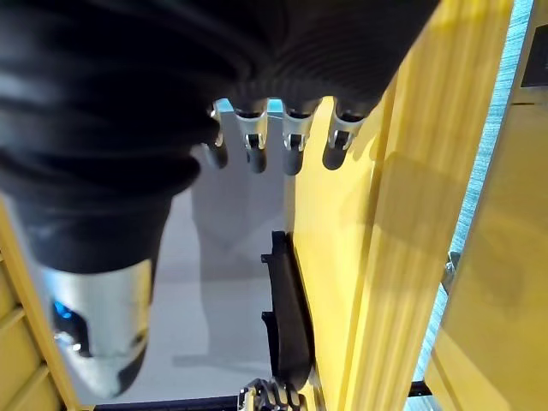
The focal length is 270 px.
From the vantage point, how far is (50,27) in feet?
0.157

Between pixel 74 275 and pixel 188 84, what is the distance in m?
0.055

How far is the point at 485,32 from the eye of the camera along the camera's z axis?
0.389ft

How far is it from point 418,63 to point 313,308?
27.4 centimetres

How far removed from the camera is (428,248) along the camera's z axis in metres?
0.163

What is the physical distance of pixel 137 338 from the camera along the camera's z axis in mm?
83

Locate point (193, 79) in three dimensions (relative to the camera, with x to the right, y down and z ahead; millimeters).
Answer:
(-15, -32, 62)

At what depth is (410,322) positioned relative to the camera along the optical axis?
0.186 meters

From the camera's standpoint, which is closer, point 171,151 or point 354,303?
point 171,151

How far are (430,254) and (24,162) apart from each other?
0.621ft

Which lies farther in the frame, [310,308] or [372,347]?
[310,308]

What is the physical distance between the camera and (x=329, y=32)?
0.070 meters

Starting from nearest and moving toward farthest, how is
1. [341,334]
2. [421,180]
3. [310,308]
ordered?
1. [421,180]
2. [341,334]
3. [310,308]

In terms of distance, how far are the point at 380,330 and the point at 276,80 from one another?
17.8 cm

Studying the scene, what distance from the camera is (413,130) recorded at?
0.440 ft

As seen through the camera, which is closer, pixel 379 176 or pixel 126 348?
pixel 126 348

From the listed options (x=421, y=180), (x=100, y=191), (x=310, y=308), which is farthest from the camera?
(x=310, y=308)

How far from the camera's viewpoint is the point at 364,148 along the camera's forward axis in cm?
15.2

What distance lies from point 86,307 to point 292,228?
45.4 cm

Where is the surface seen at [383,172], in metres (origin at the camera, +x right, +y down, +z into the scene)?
(0.065, -0.024, 0.144)

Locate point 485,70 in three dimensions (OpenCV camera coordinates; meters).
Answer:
(0.105, -0.069, 0.126)

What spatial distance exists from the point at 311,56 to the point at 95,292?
8.6 centimetres

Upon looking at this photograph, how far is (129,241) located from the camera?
0.068 metres
